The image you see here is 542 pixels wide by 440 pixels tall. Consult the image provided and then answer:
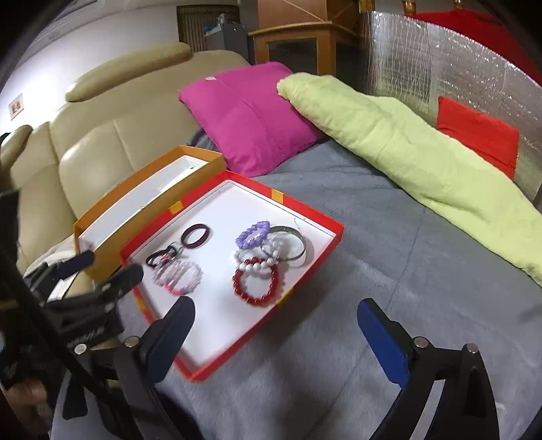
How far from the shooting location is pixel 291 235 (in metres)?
0.297

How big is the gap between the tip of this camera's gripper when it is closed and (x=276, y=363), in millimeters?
110

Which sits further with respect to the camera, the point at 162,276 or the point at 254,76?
the point at 254,76

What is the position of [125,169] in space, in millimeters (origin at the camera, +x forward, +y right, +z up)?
(430, -397, 186)

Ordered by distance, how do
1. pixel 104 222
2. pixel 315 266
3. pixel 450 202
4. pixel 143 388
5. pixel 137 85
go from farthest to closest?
pixel 137 85 → pixel 104 222 → pixel 450 202 → pixel 315 266 → pixel 143 388

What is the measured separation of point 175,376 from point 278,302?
0.154 meters

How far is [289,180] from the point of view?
0.390 m

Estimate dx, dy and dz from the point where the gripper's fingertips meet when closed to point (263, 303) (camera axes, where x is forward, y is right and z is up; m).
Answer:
(0.103, -0.014, -0.038)

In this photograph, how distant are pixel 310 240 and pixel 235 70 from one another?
0.551 meters

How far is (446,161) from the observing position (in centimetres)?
28.6

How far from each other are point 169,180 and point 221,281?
32.8 centimetres

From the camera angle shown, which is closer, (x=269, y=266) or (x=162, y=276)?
(x=269, y=266)

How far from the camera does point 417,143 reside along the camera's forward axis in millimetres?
313

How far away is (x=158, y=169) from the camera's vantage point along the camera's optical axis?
458 millimetres

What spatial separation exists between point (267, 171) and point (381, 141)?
9.66 inches

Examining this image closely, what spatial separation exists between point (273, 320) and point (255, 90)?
0.510 meters

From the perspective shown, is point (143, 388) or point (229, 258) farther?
point (229, 258)

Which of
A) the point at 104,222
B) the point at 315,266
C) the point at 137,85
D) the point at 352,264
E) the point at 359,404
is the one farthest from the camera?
the point at 137,85

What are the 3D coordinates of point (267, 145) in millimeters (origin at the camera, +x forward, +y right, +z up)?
(419, -15, 202)

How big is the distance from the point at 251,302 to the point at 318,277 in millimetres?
88

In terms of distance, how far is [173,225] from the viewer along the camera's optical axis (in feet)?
1.133

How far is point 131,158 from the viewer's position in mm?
436

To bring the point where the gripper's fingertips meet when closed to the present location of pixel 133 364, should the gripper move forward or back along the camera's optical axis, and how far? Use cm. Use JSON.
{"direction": "back", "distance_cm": 7.8}

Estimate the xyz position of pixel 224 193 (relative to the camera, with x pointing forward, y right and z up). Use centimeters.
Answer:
(38.4, -9.6, 8.7)

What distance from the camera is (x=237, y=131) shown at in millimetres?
410

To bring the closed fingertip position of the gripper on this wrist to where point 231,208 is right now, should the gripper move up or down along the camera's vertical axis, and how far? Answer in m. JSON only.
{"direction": "up", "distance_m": 0.089}

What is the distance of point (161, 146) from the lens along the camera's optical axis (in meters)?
0.482
